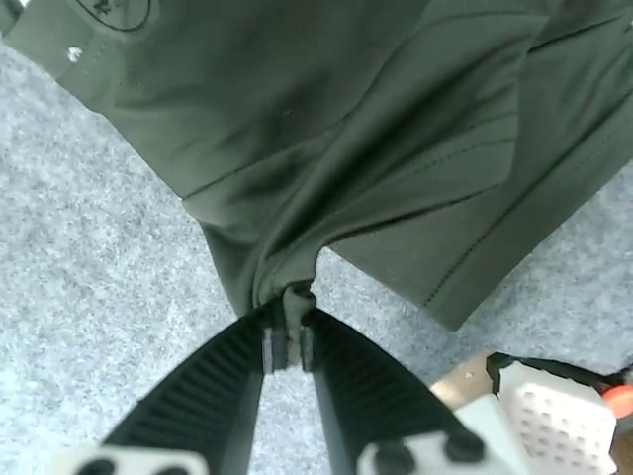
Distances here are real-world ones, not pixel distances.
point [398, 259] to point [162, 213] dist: 9.5cm.
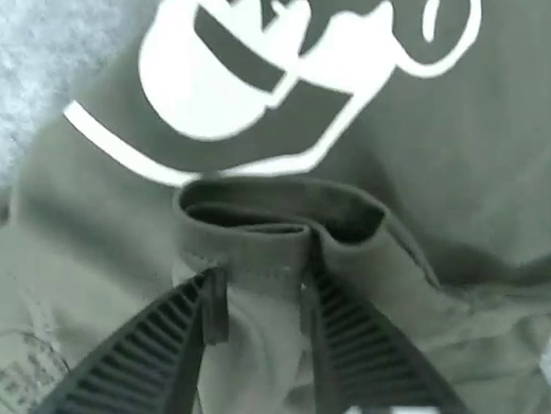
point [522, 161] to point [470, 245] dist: 2.9cm.
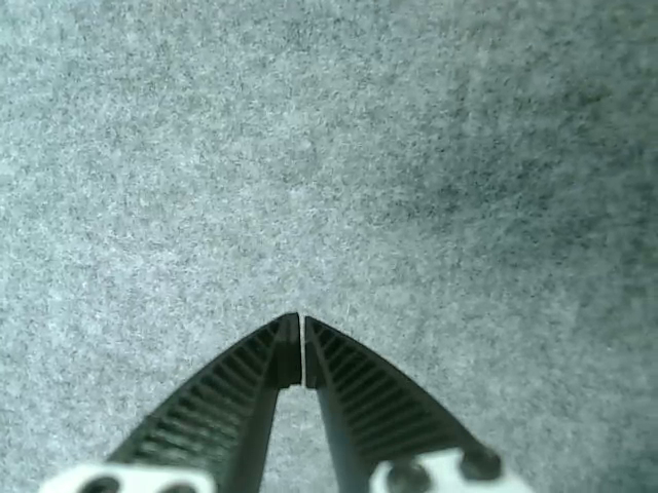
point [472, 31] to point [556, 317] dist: 10.9cm.
